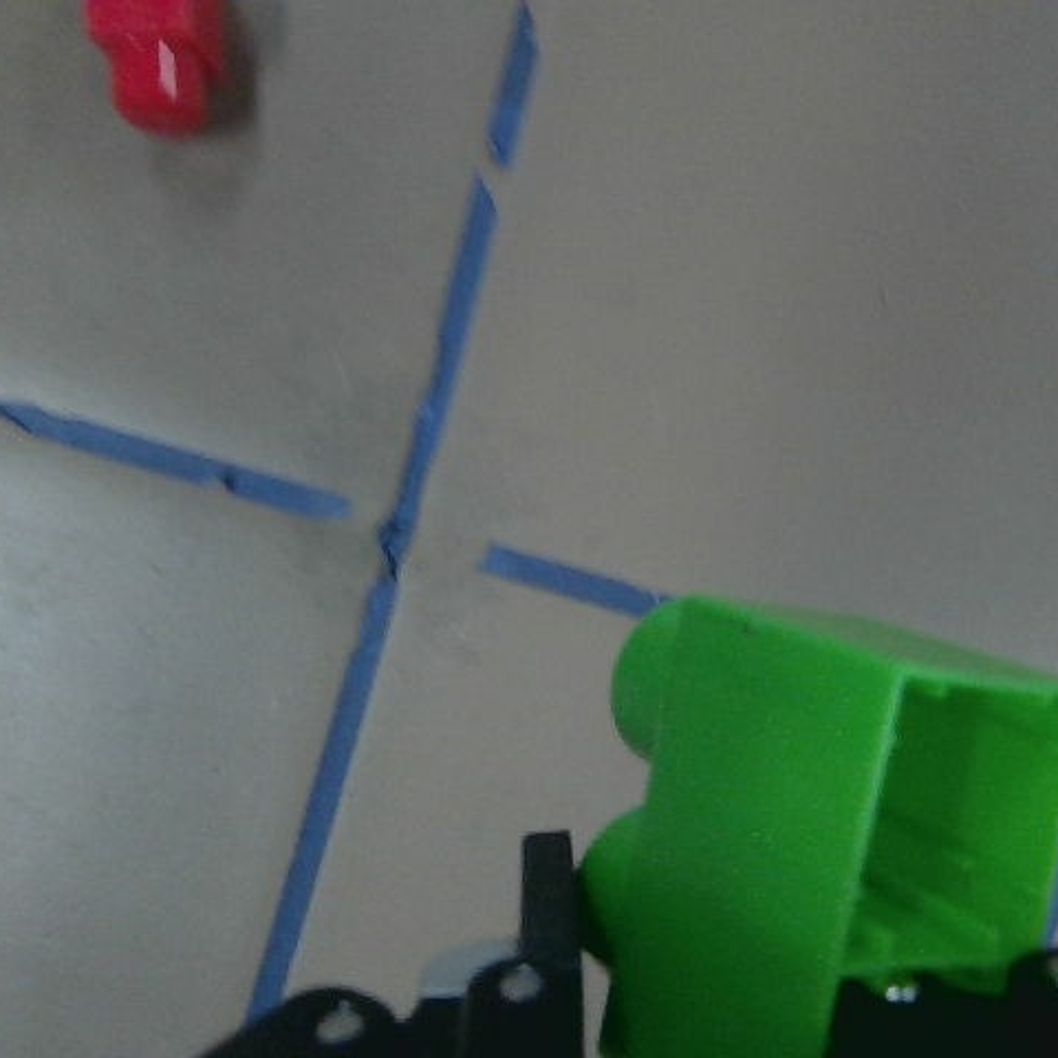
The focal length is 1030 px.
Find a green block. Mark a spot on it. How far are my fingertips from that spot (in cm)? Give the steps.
Where the fingertips would meet: at (615, 898), depth ~ 16.0 cm
Green block: at (860, 799), depth ~ 9.7 cm
Ahead = object depth - fingertip depth = 9.7 - 16.0 = -6.3 cm
Right of the fingertips ~ 1.9 cm
Down from the fingertips ~ -3.2 cm
Straight-line distance = sqrt(ahead**2 + right**2 + down**2) = sqrt((-6.3)**2 + 1.9**2 + (-3.2)**2) = 7.3 cm
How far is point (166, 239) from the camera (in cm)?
33.0
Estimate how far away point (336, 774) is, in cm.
33.8
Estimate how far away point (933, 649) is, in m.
0.119
